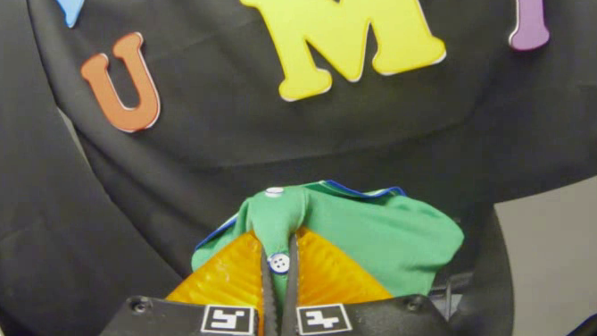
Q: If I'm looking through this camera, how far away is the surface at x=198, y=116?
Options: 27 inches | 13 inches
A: 27 inches
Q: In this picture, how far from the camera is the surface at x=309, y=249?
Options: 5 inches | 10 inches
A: 5 inches
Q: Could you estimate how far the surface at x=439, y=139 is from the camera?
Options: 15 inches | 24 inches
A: 24 inches
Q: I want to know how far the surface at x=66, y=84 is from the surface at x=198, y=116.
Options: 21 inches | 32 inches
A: 21 inches
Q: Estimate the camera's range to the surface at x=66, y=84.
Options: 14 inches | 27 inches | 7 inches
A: 27 inches
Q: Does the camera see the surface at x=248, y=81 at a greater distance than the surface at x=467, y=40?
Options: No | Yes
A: Yes
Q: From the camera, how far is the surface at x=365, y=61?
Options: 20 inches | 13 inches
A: 20 inches
